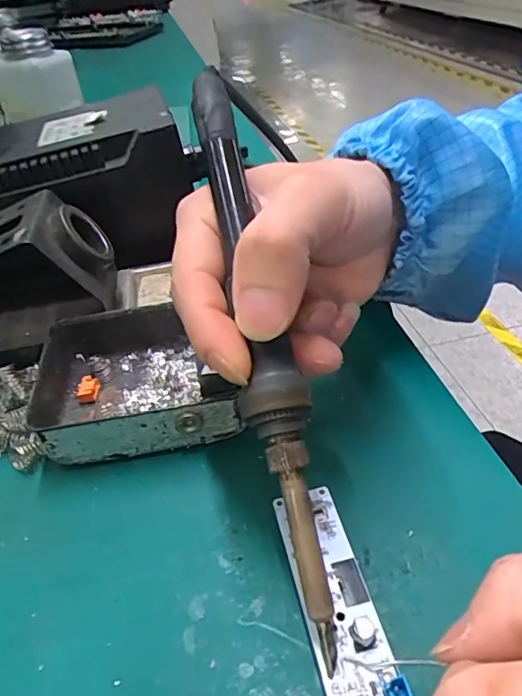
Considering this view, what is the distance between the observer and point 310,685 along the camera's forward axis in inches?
6.09

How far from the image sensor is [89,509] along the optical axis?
0.21 metres

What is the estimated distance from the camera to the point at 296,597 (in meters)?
0.18

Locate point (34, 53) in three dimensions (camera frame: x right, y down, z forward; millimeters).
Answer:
(-177, -230, 410)

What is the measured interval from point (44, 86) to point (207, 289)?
381mm

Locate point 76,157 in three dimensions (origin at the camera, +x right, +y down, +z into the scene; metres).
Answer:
(-0.107, -0.111, 0.305)

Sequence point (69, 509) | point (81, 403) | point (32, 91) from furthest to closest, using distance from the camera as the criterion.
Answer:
point (32, 91) → point (81, 403) → point (69, 509)

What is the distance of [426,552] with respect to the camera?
18.4 cm

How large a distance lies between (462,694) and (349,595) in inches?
2.69

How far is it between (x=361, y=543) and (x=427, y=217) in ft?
0.43

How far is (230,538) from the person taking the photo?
0.20 metres

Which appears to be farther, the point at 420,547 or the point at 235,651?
the point at 420,547

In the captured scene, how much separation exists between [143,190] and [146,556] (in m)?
0.22

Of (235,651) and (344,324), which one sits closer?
(235,651)

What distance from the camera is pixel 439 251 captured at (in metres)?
0.23

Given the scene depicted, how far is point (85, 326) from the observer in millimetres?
271

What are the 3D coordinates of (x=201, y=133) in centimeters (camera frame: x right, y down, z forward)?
(-2.1, -7.5, 18.4)

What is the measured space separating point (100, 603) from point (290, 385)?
10.1 centimetres

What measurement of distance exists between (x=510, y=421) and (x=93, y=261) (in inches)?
44.60

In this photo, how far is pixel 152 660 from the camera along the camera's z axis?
0.16m

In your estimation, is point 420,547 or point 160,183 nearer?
point 420,547

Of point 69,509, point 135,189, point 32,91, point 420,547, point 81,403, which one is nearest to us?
point 420,547

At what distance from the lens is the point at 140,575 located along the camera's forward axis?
18.7cm
